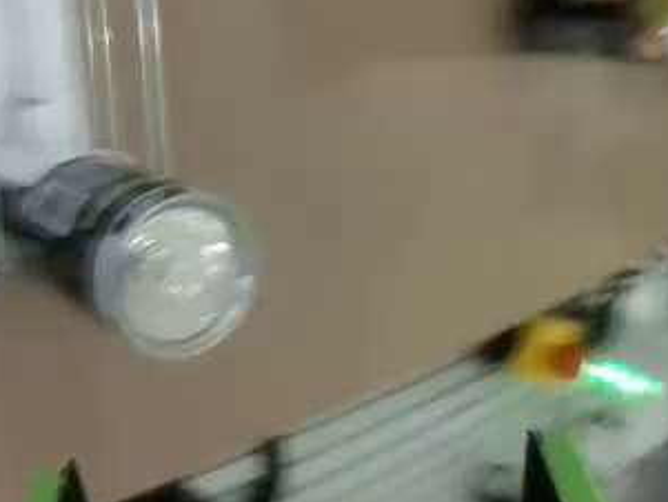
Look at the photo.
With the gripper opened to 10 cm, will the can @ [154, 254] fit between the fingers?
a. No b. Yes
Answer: b
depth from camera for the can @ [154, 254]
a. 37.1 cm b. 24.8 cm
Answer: b
